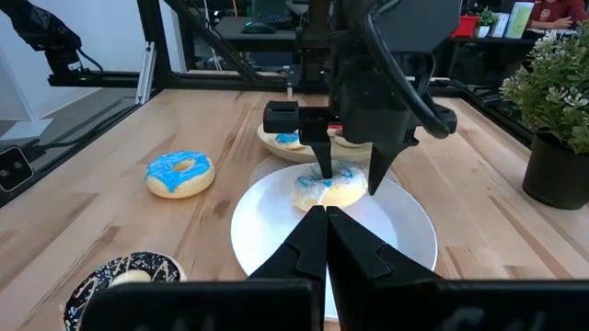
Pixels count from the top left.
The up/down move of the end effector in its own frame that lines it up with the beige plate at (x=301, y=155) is 7 centimetres down.
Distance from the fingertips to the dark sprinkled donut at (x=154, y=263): 19 centimetres.
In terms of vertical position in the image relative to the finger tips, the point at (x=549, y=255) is further down.
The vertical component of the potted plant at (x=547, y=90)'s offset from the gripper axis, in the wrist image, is 2 centimetres up.
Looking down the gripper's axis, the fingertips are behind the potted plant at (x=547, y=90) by 23 centimetres.
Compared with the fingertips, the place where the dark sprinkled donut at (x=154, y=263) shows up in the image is lower.
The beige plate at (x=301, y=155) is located 28 centimetres from the end effector's fingertips.
